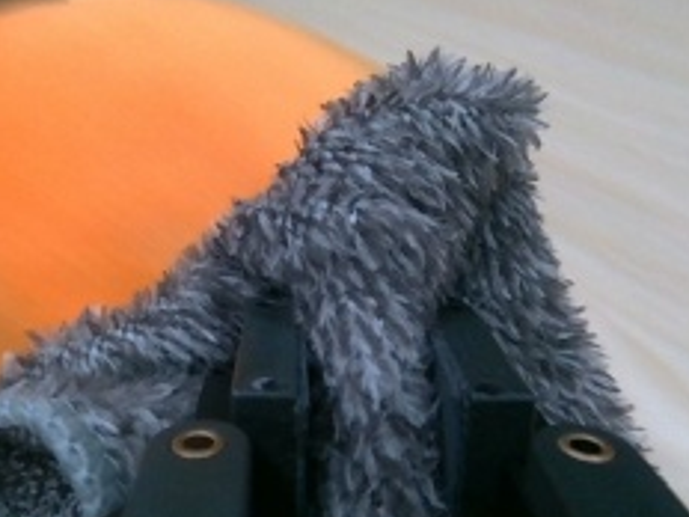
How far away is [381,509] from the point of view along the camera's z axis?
0.074 metres

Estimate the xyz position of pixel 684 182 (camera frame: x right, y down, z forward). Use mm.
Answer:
(124, -27, 250)

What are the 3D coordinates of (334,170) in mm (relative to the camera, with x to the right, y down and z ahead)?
(-2, -12, 91)

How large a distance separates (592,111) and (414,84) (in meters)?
0.216

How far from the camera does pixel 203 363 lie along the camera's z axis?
90 millimetres

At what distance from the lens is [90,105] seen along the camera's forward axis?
13.1 centimetres

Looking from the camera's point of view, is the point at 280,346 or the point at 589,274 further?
the point at 589,274

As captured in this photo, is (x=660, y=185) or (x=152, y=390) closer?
(x=152, y=390)

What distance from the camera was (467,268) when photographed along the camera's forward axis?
0.099 meters

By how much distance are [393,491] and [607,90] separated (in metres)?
0.267

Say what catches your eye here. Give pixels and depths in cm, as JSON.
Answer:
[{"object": "limp grey cloth", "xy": [405, 221], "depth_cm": 8.8}]

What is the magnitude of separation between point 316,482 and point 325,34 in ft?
1.021

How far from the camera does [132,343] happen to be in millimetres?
89

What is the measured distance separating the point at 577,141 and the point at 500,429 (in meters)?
0.224

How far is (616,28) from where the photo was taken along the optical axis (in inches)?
13.28

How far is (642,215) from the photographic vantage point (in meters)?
0.238

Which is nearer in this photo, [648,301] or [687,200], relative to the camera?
[648,301]

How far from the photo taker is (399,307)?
3.40 inches
